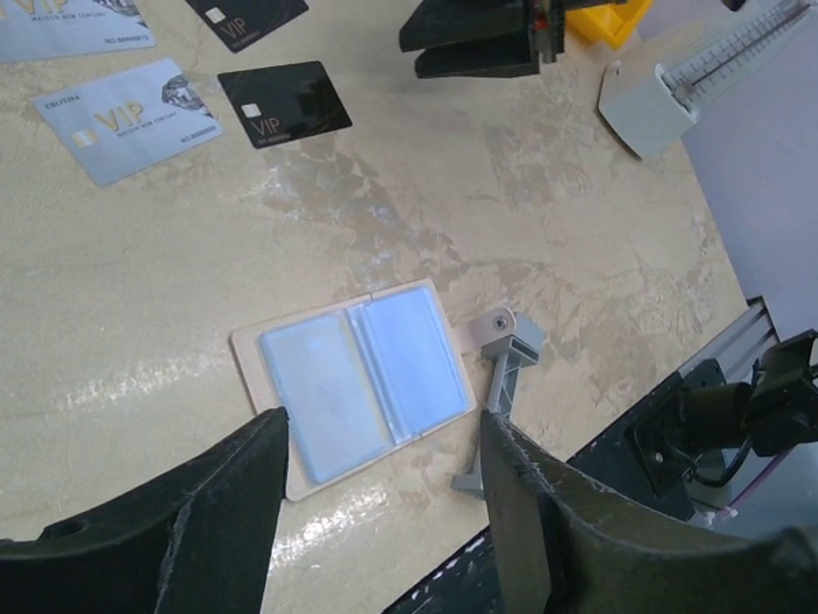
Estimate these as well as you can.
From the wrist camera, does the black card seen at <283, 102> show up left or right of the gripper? left
